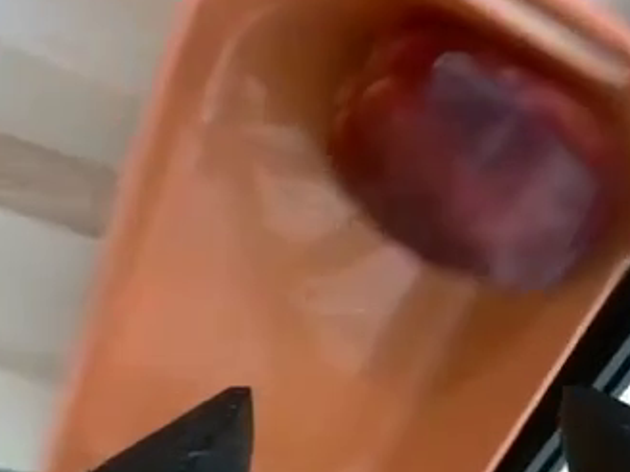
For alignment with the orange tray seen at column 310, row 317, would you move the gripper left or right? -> Going by the photo, left.
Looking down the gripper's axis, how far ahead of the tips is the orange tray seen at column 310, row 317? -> Around 0.115 m to go.
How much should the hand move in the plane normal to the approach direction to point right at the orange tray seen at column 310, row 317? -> Move the gripper 0.030 m to the left and 0.024 m down.
